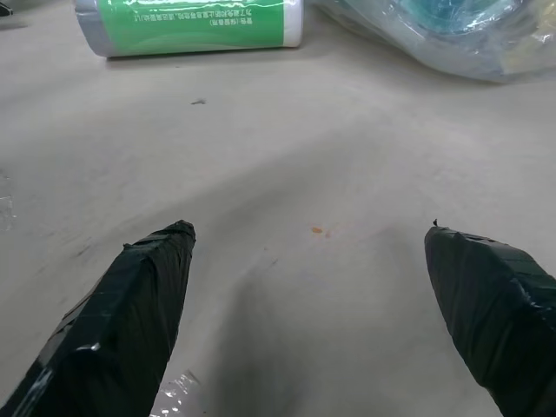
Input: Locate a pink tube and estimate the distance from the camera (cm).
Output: I don't see the pink tube anywhere in the frame.
Input: The tube at pixel 187,24 is how far from the camera? No need to be exact. Use a full sentence.
Output: The distance between the lens and the tube at pixel 187,24 is 22 cm.
